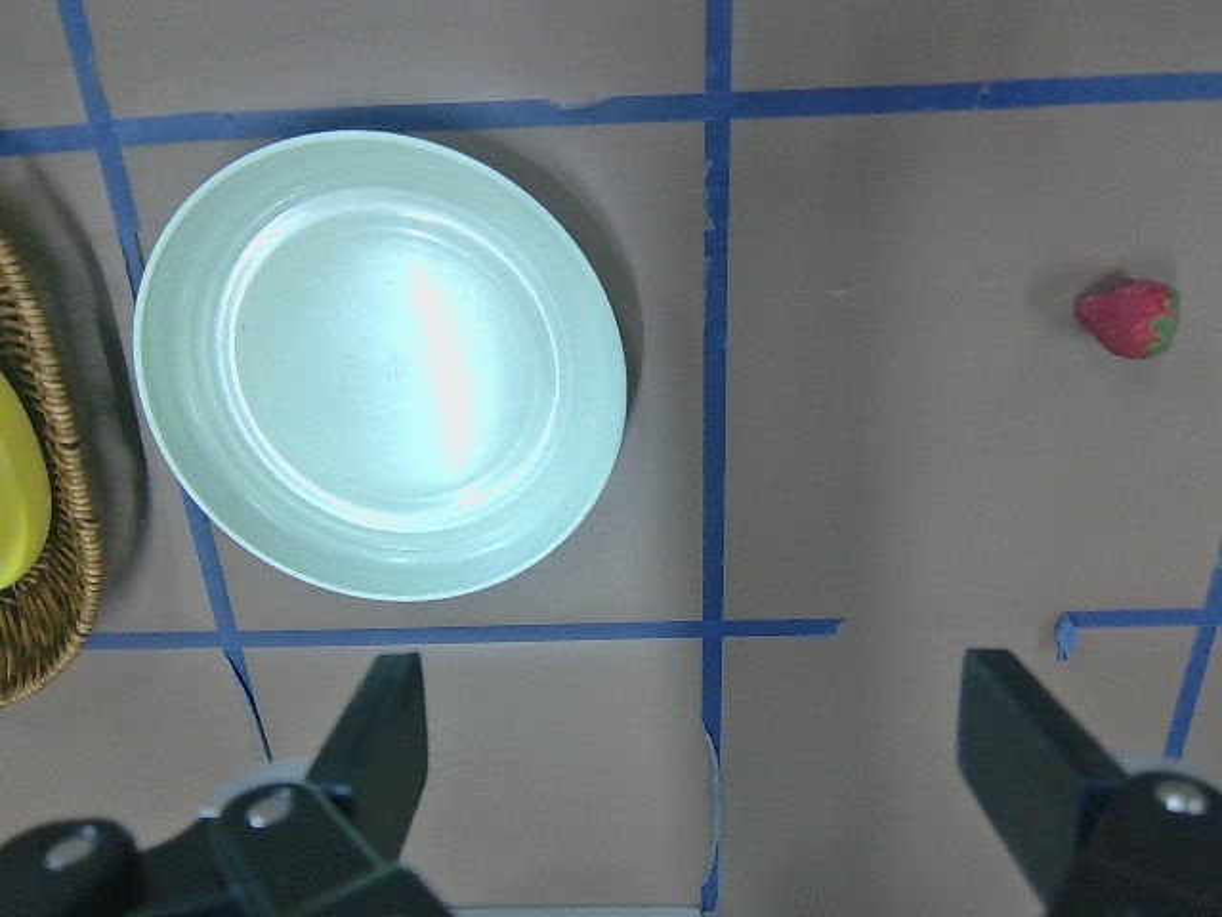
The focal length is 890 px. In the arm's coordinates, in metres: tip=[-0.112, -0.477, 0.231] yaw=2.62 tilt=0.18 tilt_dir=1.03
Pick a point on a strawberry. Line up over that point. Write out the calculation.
Strawberry: at (1131, 316)
Where the gripper would land: (666, 337)
Offset right in the picture ~ 0.177 m
Offset up in the picture ~ 0.013 m
Picture right, in the arm's axes = (cos(yaw), sin(yaw)) = (cos(2.62), sin(2.62)) = (-0.867, 0.498)
Picture up, in the arm's axes = (-sin(yaw), cos(yaw)) = (-0.498, -0.867)
Move = offset right * picture right + offset up * picture up = 0.177 * (-0.867, 0.498) + 0.013 * (-0.498, -0.867) = (-0.160, 0.077) m
Goal = tip + move = (-0.112, -0.477) + (-0.160, 0.077) = (-0.272, -0.400) m
Length of the move = sqrt((-0.160)**2 + 0.077**2) = 0.178 m
Lined up to begin with (within 0.02 m)? 0.178 >= 0.02, so no
